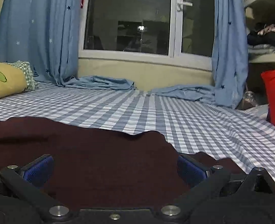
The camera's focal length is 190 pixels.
Roughly how far is pixel column 157, row 84 from pixel column 108, row 178 in the actual scene? Roughly is fine. Don't use digits. -> four feet
Roughly how far is pixel column 92, row 22 from pixel column 179, row 51 in the actual scene? Roughly is fine. Don't use digits. -> three feet
Roughly how far is pixel column 103, row 181 from pixel column 28, row 44 in the actual scene? Roughly is fine. Don't use digits. -> six feet
At what distance from the camera does pixel column 179, row 51 appear? Roughly is fine. Don't use digits. -> five feet
Which has the larger depth value, pixel column 108, row 178 or pixel column 28, row 44? -> pixel column 28, row 44
